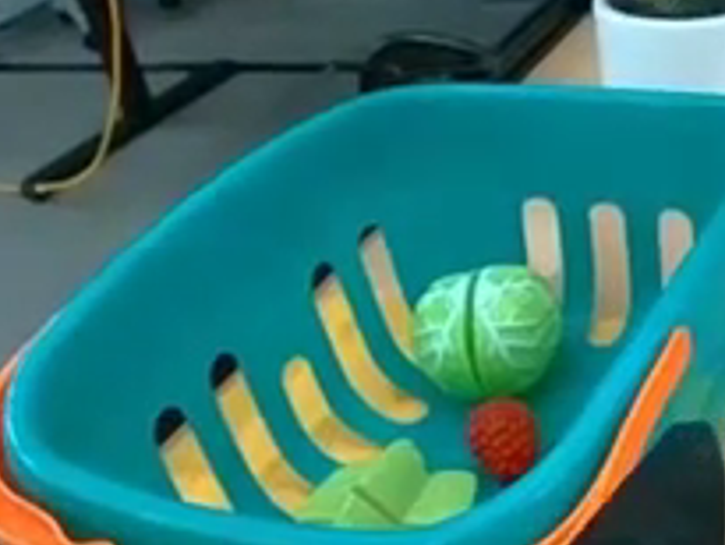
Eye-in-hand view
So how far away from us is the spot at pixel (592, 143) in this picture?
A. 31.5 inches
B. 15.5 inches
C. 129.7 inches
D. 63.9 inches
B
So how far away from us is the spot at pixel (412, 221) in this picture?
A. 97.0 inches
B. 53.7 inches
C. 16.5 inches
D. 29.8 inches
C
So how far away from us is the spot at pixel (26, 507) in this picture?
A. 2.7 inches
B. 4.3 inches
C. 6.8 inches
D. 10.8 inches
D
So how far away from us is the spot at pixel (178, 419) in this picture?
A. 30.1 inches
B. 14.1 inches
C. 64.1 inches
B
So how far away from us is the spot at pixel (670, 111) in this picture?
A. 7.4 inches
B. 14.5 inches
B
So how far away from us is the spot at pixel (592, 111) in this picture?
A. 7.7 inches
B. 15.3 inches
B
